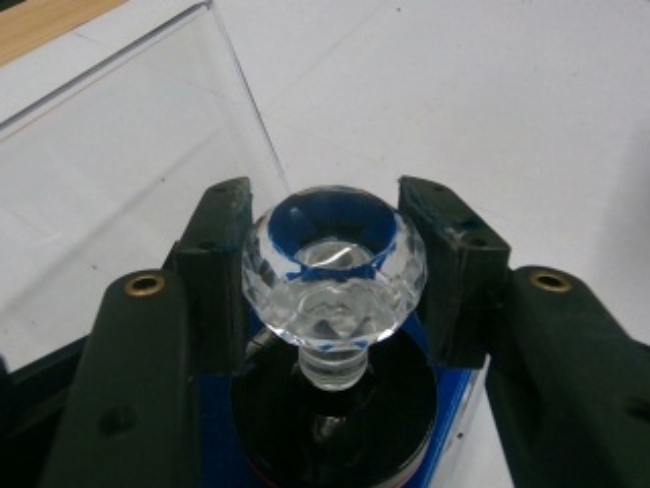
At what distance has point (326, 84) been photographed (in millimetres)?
261

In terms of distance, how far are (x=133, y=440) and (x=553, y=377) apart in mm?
55

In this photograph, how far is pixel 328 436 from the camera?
9.9 centimetres

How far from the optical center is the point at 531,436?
0.068m

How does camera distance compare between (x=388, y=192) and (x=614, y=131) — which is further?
(x=614, y=131)

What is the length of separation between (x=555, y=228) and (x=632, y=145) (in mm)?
87

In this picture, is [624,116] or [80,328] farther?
[624,116]

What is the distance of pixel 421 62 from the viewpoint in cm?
28.3

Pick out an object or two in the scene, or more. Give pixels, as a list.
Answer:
- faceted clear-knob stamp (334,267)

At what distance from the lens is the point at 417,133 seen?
0.241 metres

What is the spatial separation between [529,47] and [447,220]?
0.891 feet

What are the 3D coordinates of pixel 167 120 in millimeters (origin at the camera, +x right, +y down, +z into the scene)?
(-85, -66, 232)

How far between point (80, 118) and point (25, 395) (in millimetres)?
205

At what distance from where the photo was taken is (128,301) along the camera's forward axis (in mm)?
72

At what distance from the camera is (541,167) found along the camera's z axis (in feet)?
0.759

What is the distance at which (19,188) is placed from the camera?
0.648ft

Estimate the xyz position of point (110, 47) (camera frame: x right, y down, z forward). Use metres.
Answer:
(-0.135, -0.123, 0.269)

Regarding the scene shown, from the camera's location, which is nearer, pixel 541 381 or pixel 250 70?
pixel 541 381
